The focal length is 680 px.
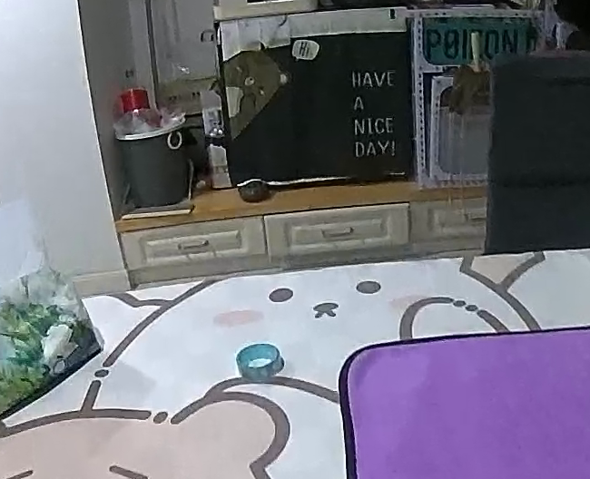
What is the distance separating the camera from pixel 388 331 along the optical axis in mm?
596

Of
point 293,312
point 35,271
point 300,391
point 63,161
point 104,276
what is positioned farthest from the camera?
point 104,276

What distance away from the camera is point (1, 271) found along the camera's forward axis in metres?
0.578

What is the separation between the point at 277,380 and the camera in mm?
552

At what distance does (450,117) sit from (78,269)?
53.71 inches

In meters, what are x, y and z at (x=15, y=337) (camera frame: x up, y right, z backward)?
(-0.076, -0.251, -0.565)

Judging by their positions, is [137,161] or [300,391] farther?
[137,161]

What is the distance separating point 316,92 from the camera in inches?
85.25

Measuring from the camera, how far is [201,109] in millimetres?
2389

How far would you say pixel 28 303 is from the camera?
582mm

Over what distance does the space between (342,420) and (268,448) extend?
0.198 ft

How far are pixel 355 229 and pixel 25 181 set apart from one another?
1.139 meters

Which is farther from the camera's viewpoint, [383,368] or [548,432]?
[383,368]

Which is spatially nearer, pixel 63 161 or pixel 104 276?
pixel 63 161

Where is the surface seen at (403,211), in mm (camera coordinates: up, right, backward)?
(93, 354, -2219)

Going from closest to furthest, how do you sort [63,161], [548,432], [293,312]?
[548,432]
[293,312]
[63,161]

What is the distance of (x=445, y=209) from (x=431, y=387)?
1759mm

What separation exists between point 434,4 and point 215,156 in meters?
0.890

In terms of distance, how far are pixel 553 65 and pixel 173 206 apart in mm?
1433

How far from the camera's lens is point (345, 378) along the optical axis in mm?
538

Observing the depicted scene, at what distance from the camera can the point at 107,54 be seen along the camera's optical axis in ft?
7.250

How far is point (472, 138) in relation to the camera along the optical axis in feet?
7.011

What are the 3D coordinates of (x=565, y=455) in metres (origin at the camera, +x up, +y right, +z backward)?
(-0.147, 0.185, -0.422)
